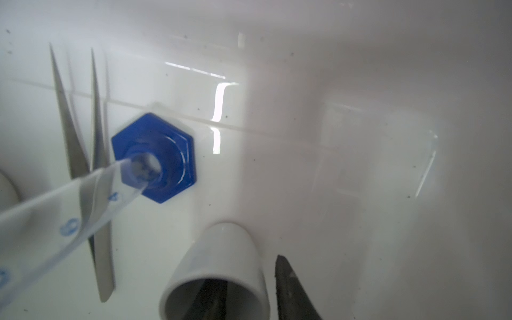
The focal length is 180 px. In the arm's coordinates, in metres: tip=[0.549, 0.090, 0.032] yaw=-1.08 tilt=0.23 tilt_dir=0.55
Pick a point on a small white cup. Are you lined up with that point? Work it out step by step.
Small white cup: pixel (223, 256)
Going straight down, the gripper lands at: (247, 242)
Error right in the picture ≈ -0.010 m
Error up in the picture ≈ 0.015 m (measured parallel to the ground, though from here the point appears below the landing spot)
Picture right, in the arm's axes = (cos(yaw), sin(yaw)) = (cos(-1.08), sin(-1.08)) = (0.471, -0.882)
Picture up, in the arm's axes = (-sin(yaw), cos(yaw)) = (0.882, 0.471)
Move = error right * picture right + error up * picture up = -0.010 * (0.471, -0.882) + 0.015 * (0.882, 0.471) = (0.009, 0.016) m
Target = tip + move = (0.549, 0.090) + (0.009, 0.016) = (0.558, 0.106) m
Length of the move = sqrt(0.009^2 + 0.016^2) = 0.018 m
Lined up (within 0.02 m)? 0.018 < 0.02, so yes
